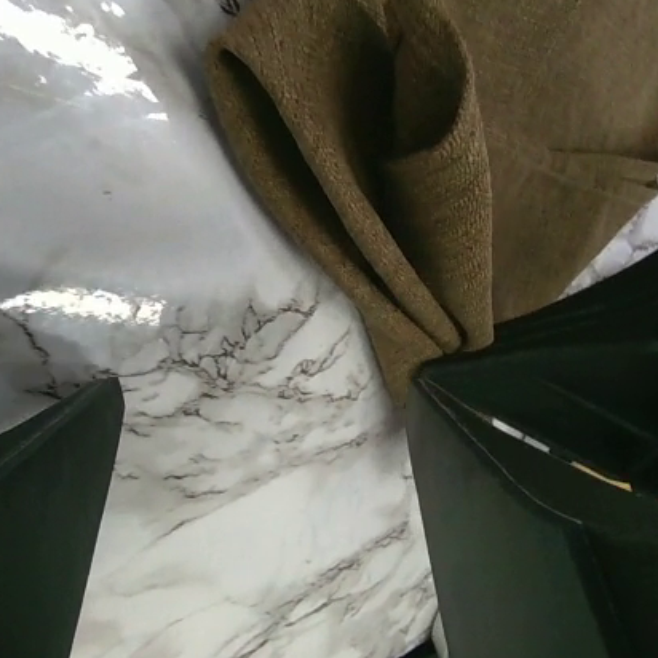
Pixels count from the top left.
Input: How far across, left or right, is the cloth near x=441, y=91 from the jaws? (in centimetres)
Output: Right by 4.0 centimetres.
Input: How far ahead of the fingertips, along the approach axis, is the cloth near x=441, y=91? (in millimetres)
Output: 46 millimetres.
